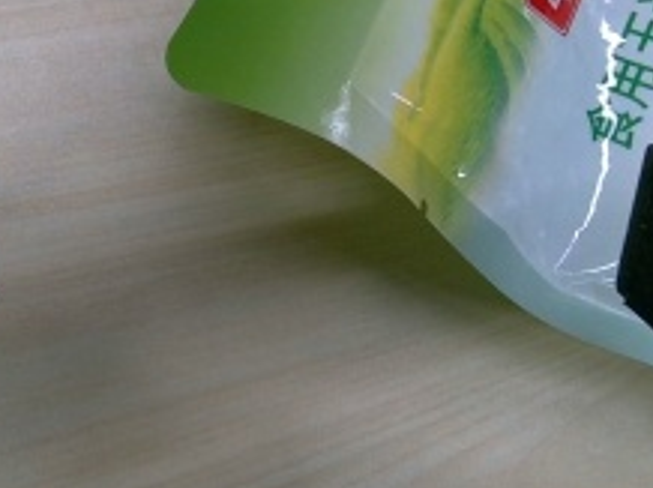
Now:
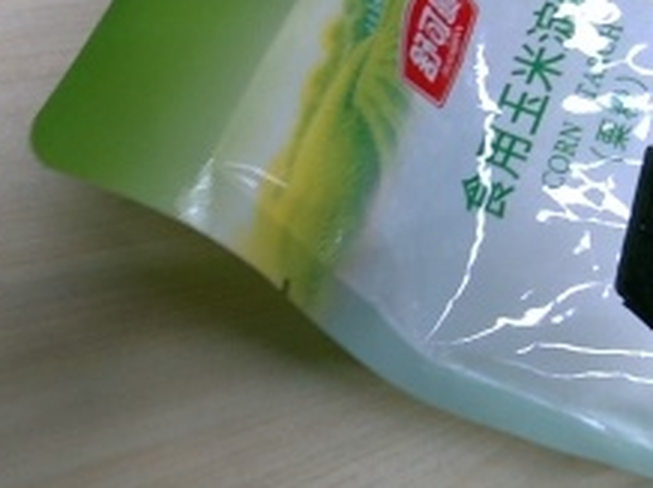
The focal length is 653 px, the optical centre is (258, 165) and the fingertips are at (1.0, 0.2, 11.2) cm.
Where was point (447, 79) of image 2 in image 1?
[570, 6]
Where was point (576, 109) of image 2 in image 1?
out of view
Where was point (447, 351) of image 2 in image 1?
[575, 282]
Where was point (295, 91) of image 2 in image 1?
[424, 14]
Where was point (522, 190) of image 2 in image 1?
[651, 120]
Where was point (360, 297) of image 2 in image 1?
[492, 223]
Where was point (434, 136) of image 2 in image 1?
[559, 63]
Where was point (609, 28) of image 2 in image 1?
out of view
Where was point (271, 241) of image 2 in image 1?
[407, 161]
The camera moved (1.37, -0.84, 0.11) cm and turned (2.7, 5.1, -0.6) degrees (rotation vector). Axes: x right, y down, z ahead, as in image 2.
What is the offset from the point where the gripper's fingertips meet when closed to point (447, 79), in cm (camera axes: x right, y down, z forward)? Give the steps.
Same point in image 1: (570, 6)
Lens distortion: small
With the camera's turn undone = (570, 6) rotated by (-2.7, -5.1, 0.6) degrees = (500, 46)
Parallax in x = 500 - 447 = 53 px
Pixels from centre = 500 - 258 = 242 px
Depth = (focal length * move right - pixels from centre * move ahead) / parallax = (653 * 1.37 - 242 * 0.11) / 53 = (894.61 - 26.62) / 53 = 867.99 / 53 = 16.4 cm
Right of the camera = (x - centre x) * depth / focal length = (447 - 258) * 16.4 / 653 = 4.7 cm
Down from the camera = (y - centre y) * depth / focal length = (79 - 165) * 16.4 / 653 = -2.2 cm
Offset = (right, down, depth) - fingertips = (4.7, -2.2, 16.4) - (1.0, 0.2, 11.2) = (3.7, -2.4, 5.2) cm
If I closed now, would that point be between the fingertips? no
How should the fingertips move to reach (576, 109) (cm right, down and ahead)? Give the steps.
Same point in image 1: out of view, so can't triangulate
Estimated depth ≈ 15.9 cm
Right of the camera = (x - centre x) * depth / focal length = (576 - 258) * 15.9 / 653 = 7.7 cm
Down from the camera = (y - centre y) * depth / focal length = (109 - 165) * 15.9 / 653 = -1.4 cm
Offset = (right, down, depth) - fingertips = (7.7, -1.4, 15.9) - (1.0, 0.2, 11.2) = (6.7, -1.6, 4.7) cm
If I closed now, would that point be between the fingertips? no
